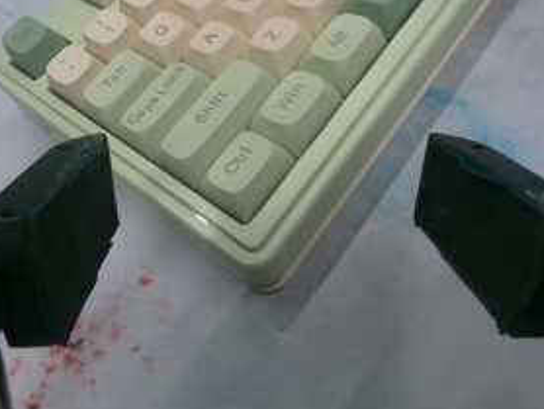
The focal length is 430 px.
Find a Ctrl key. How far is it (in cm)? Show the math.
Position in the image: (249, 171)
Edges: (221, 206), (271, 141)
Span in pixels = √((271 − 221)² + (206 − 141)²) = 82 px
True span ≈ 2.2 cm
Depth = focal length × true span / span in pixels = 430 × 2.2 / 82 = 11.5 cm
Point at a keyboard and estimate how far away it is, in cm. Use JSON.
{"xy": [245, 63], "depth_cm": 12.7}
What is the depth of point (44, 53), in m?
0.155
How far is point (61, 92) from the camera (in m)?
0.147
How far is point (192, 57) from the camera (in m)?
0.137
